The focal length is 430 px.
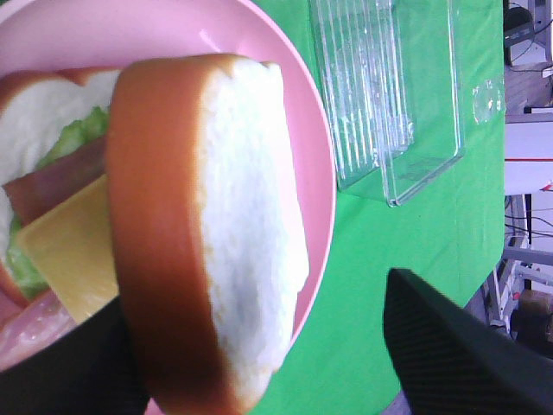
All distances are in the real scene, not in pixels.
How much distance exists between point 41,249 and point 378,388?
0.35 m

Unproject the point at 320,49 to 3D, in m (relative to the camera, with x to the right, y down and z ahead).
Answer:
(0.032, -0.097, 0.298)

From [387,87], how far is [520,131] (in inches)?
59.45

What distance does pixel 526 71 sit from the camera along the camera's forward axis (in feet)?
10.12

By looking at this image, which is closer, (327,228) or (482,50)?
(327,228)

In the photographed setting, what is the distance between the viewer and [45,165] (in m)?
0.15

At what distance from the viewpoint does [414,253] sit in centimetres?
43.4

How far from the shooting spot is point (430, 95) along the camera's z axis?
38.1cm

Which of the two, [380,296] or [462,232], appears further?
[462,232]

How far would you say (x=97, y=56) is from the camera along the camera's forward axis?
0.17 m

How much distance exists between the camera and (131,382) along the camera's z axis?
93mm

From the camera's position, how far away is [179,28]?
19.8 centimetres

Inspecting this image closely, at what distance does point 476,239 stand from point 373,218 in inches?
10.82

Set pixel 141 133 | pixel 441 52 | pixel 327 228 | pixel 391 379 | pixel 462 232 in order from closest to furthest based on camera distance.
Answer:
pixel 141 133
pixel 327 228
pixel 441 52
pixel 391 379
pixel 462 232

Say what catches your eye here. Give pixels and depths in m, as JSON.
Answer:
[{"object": "slice", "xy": [216, 242], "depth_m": 0.079}]

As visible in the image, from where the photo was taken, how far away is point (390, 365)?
41.1 centimetres

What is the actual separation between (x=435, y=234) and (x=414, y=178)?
0.17 m

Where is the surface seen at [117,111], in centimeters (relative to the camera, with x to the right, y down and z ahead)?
(-2.8, -1.4, 7.6)
